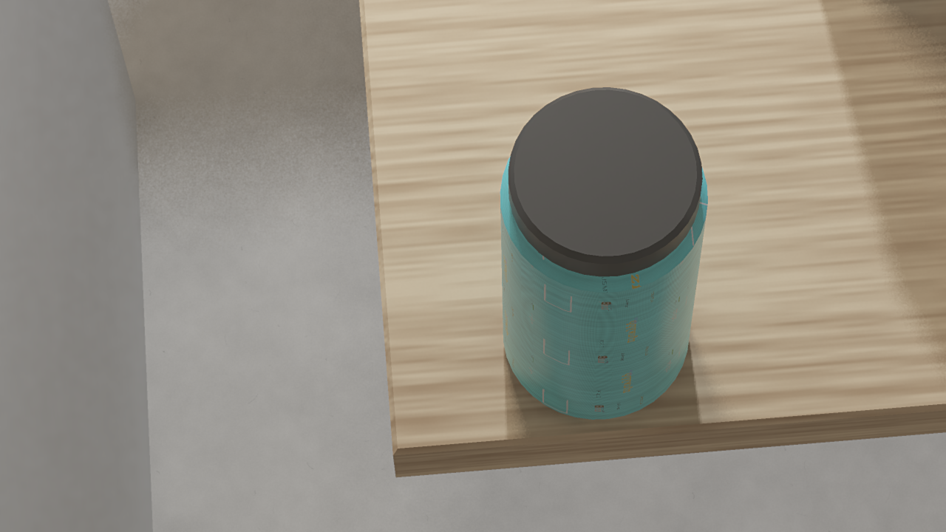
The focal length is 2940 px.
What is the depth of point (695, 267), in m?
1.027
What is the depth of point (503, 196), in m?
1.005
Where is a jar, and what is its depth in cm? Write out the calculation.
Position in the image: (601, 251)
Endpoints: (501, 253), (701, 253)
Apparent span = 701 − 501 = 200 px
True span ≈ 6.9 cm
Distance = focal length × true span ÷ apparent span = 2940 × 6.9 ÷ 200 = 101.4 cm
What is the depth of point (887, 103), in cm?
116.5
